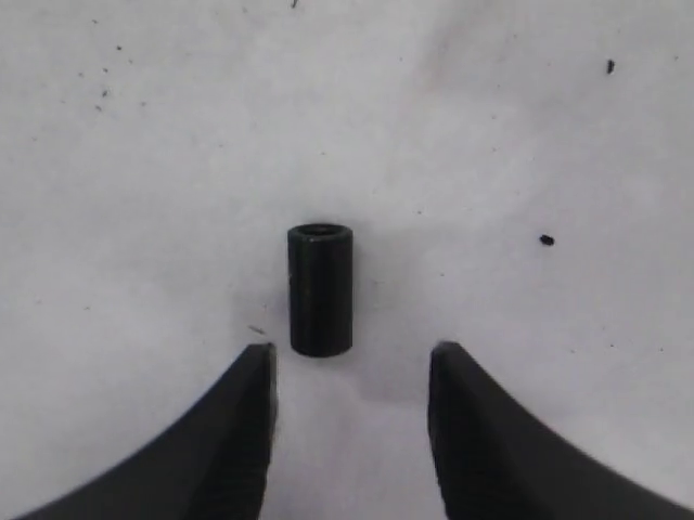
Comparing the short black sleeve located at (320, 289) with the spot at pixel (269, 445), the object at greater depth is the short black sleeve located at (320, 289).
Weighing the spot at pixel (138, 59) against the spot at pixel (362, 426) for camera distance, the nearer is the spot at pixel (138, 59).
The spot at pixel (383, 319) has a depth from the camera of 16.5 cm.
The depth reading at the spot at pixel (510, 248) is 16.1 cm.
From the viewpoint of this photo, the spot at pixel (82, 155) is 14.6 cm away.
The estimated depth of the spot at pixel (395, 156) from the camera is 15.1 cm.
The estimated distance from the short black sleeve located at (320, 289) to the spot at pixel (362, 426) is 5.8 cm.
